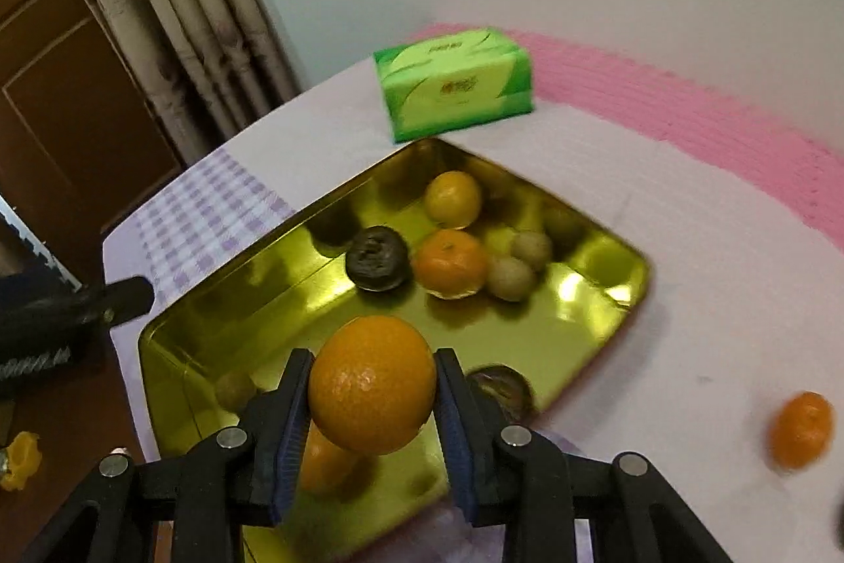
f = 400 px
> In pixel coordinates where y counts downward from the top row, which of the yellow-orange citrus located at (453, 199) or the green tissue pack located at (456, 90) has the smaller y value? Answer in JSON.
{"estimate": "the green tissue pack"}
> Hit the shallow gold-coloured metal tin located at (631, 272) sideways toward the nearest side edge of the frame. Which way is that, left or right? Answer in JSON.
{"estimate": "right"}
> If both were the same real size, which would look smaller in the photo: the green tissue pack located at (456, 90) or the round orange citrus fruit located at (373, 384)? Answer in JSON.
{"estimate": "the green tissue pack"}
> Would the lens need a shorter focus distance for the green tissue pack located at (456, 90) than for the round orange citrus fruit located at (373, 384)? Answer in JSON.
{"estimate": "no"}
